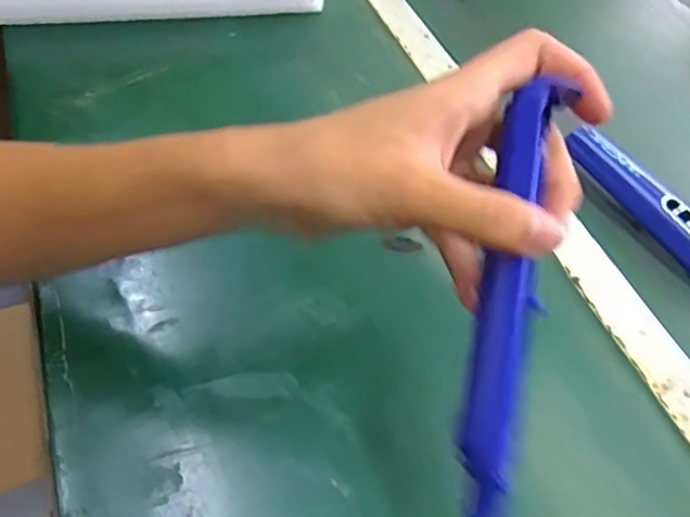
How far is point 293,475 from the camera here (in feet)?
1.085

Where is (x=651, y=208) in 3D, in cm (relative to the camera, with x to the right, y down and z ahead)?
(22.4, -3.8, 48.9)

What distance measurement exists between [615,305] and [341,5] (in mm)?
369

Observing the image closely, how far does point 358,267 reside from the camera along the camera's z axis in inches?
16.15

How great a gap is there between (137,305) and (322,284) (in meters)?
0.118

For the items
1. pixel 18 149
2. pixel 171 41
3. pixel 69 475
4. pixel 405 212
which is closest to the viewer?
pixel 405 212

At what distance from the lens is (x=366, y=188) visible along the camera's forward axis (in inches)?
8.85

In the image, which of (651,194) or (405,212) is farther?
(651,194)

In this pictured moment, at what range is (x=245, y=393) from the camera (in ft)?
1.161

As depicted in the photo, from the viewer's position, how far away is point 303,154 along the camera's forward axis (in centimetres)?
23.9

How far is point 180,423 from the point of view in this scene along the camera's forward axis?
1.104 ft

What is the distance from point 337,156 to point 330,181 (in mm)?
10

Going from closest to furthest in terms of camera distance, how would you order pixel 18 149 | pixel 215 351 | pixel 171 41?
pixel 18 149 < pixel 215 351 < pixel 171 41

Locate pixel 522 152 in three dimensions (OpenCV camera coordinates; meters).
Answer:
(0.068, -0.042, 0.249)

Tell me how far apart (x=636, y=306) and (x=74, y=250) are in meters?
0.366

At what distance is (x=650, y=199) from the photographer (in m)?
0.489

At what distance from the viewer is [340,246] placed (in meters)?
0.413

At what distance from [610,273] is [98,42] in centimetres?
47.0

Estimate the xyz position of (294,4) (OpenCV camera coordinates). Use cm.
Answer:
(-4.8, -24.3, 57.6)

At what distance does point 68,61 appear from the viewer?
0.544m

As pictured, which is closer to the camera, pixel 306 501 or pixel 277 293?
pixel 306 501

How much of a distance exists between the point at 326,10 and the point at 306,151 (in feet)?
1.339

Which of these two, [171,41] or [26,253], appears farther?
[171,41]
